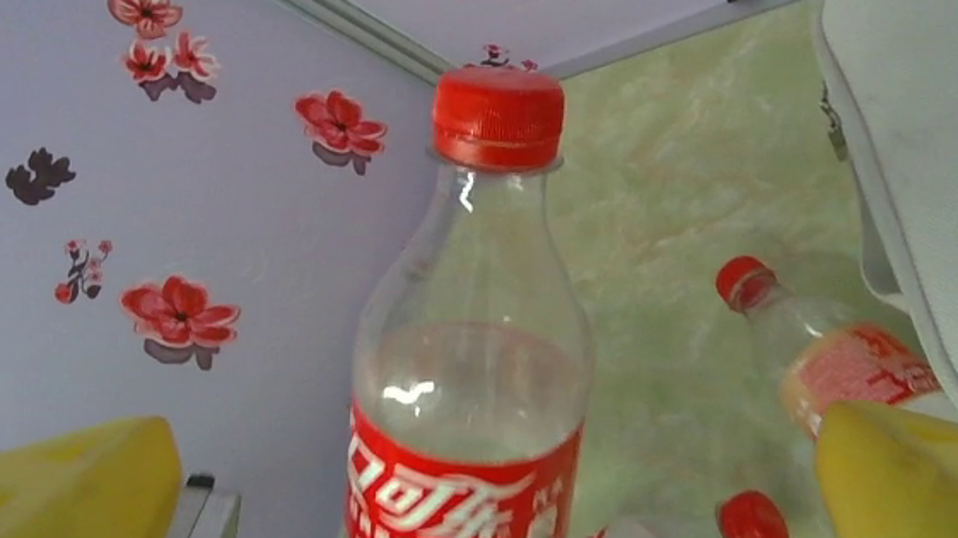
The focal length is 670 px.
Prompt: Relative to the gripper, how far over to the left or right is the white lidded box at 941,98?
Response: 18.6 cm to the right

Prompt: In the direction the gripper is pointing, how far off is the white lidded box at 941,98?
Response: about 19.0 cm

